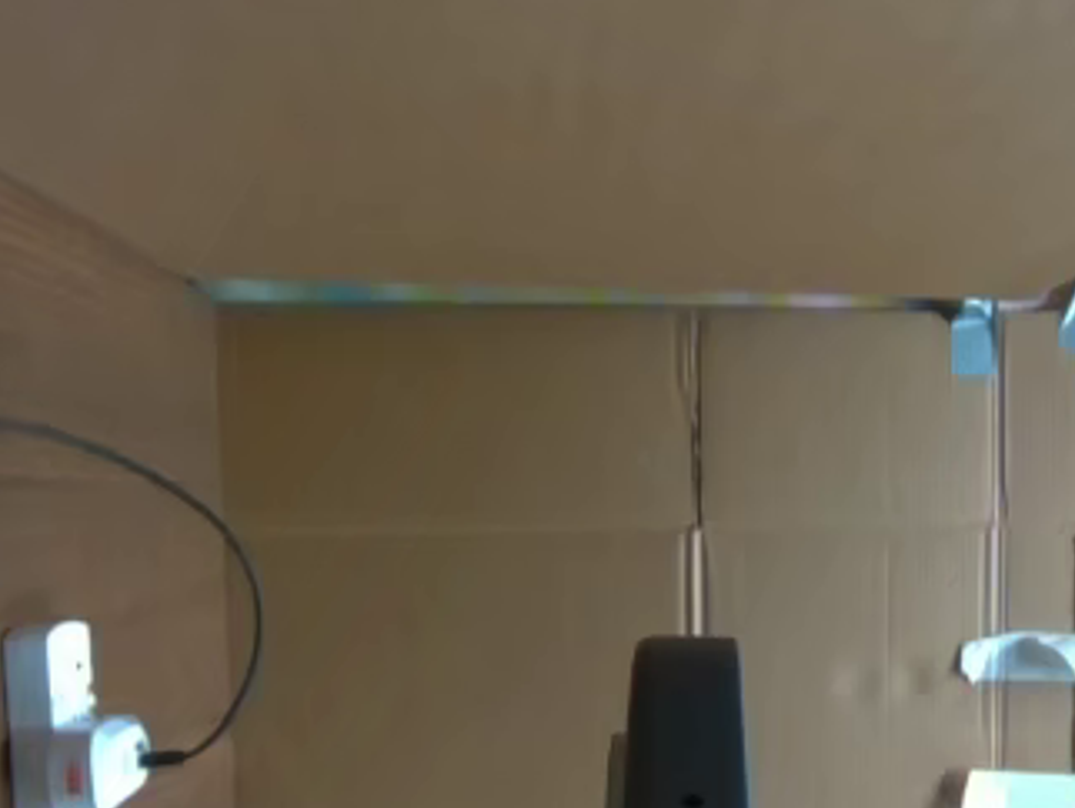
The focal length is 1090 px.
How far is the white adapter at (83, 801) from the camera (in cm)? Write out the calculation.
Real size ≈ 6.1 cm
Edge pixels: (13, 806), (126, 798)
Size in pixels = √((126 - 13)² + (806 - 798)²) = 113 px
Depth = focal length · real size / size in pixels = 1090 · 6.1 / 113 = 58.8 cm
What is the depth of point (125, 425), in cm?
77.0
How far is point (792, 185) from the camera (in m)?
0.664
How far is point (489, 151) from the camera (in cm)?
59.3
